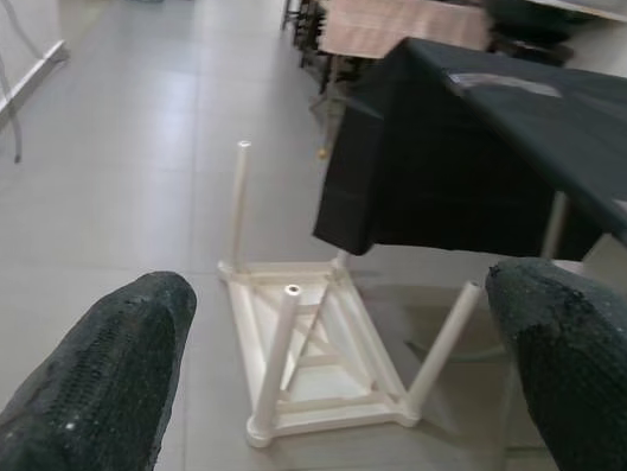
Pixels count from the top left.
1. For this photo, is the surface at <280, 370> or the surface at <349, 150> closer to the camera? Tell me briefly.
The surface at <280, 370> sits closer.
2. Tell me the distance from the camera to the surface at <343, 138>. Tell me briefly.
Looks like 1086 millimeters.
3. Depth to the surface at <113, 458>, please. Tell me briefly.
The depth is 66 millimeters.
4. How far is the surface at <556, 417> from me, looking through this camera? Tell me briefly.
I'd say 75 millimeters.
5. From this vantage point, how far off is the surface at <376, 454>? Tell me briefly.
Somewhere near 1016 millimeters.
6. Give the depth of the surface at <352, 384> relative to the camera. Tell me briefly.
About 1110 millimeters.
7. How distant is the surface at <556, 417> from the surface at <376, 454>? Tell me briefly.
It's about 1038 millimeters.
